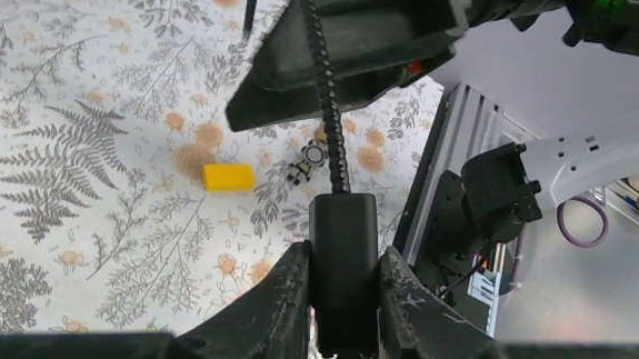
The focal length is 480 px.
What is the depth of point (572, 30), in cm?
27.9
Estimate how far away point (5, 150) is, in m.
0.423
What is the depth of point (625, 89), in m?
0.721
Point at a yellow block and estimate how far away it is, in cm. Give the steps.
Position in the image: (226, 178)
Opposite edges: (202, 177), (253, 177)
Apparent size = 253 - 202 = 51 px
Actual size ~ 5.2 cm
Depth = focal length * actual size / apparent size = 480 * 5.2 / 51 = 48.9 cm
